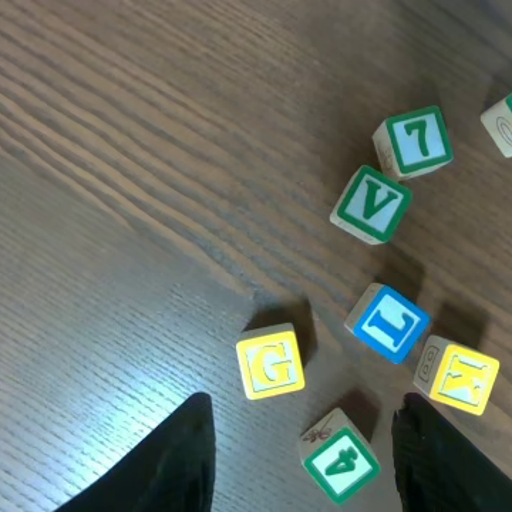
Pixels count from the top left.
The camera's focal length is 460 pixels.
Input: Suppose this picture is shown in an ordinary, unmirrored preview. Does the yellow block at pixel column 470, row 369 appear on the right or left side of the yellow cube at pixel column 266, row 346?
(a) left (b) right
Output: (b) right
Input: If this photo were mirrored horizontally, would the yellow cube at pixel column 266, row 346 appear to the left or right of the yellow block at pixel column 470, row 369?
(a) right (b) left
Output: (a) right
